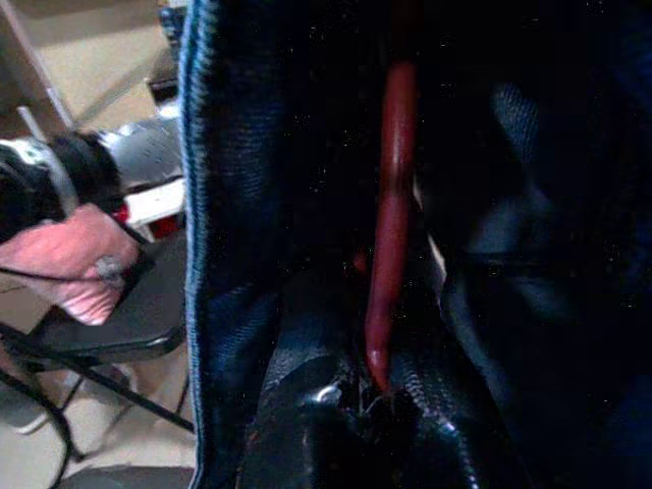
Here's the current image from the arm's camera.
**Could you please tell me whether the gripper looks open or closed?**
It looks nearly closed, with its dark jaws close together near the lower tip of the red object, though the dim light makes it hard to be certain.

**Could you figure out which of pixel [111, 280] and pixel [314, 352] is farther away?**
Pixel [111, 280] is the more distant one.

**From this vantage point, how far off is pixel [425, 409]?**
It's 0.055 meters away.

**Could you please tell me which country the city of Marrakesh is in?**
Morocco

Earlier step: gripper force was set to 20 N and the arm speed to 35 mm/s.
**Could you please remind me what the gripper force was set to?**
The gripper force was set to 20 N.

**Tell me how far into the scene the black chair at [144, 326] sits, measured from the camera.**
That's 0.849 meters.

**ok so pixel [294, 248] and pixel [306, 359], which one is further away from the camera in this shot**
Pixel [294, 248] is deeper.

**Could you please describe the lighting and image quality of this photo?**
Dark on the right, grainy and slightly blurry

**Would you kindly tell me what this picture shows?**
It shows a long, slender red object in front of dark blue fabric, with dark gripper-like parts below it and a black chair holding something pink in the background on the left.

